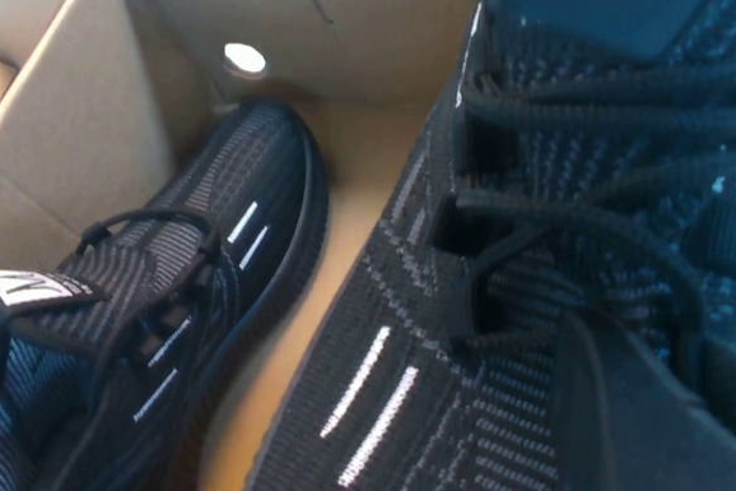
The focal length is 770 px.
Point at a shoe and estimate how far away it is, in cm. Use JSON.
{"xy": [119, 350], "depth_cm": 30.7}
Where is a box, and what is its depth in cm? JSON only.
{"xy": [112, 31], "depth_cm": 40.2}
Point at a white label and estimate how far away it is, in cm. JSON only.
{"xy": [17, 287], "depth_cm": 29.5}
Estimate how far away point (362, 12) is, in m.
0.376
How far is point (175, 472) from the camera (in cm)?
33.2
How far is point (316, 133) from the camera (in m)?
0.440
